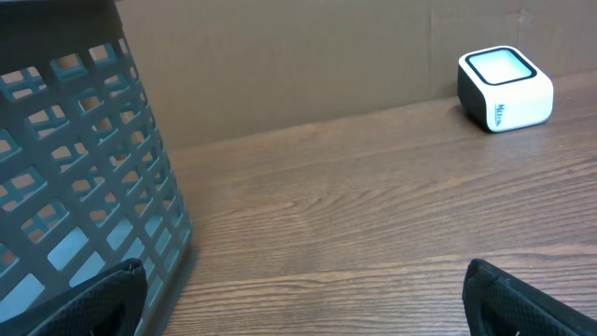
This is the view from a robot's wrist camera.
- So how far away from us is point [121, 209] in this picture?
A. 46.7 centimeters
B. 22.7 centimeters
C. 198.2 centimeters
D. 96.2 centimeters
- B. 22.7 centimeters
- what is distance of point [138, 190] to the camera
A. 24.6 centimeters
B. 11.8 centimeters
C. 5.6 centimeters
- A. 24.6 centimeters
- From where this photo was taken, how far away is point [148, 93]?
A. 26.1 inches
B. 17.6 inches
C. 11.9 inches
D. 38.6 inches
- A. 26.1 inches
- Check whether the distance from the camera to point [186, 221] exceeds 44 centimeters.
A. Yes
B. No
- B. No
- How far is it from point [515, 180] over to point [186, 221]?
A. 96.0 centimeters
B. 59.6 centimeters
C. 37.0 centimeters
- C. 37.0 centimeters
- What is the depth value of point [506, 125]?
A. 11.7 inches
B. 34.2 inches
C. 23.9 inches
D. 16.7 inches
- D. 16.7 inches
